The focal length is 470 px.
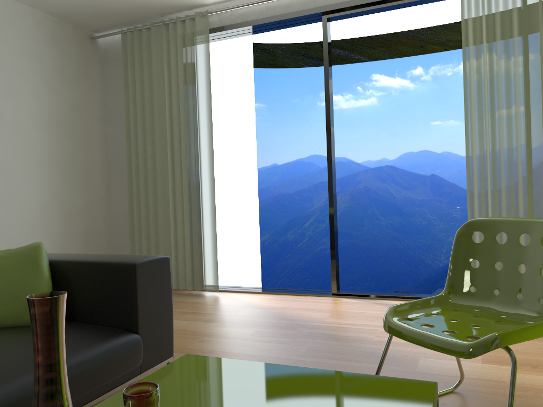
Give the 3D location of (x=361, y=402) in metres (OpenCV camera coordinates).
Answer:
(0.23, 0.50, 1.17)

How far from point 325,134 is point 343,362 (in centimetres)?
812

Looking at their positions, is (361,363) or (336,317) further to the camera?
(336,317)

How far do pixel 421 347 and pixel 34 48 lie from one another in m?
3.98

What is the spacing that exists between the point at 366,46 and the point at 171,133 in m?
6.74

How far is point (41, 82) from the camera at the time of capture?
423 cm

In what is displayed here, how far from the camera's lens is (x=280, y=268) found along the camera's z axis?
1023 centimetres

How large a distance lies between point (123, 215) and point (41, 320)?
14.6ft

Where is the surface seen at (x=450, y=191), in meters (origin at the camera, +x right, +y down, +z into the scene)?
(3.60, -0.24, 9.43)

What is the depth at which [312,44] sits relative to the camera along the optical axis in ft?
33.4

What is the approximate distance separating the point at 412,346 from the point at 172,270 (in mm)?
2532

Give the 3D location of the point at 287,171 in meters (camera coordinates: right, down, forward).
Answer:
(0.34, -0.70, 10.23)

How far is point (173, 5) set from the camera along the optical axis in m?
4.23

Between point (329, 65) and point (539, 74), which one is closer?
point (539, 74)

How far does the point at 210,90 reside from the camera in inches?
168

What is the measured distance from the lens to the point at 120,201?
4.90 meters

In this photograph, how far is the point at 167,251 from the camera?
453 cm

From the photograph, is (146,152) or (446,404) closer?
(446,404)

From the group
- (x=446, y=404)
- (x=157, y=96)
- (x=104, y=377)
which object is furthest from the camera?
(x=157, y=96)

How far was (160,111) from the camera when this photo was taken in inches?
178

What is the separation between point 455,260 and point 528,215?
5.83 feet

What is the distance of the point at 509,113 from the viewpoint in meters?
3.36

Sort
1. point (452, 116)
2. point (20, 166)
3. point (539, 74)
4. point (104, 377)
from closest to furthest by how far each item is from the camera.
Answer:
1. point (104, 377)
2. point (539, 74)
3. point (20, 166)
4. point (452, 116)
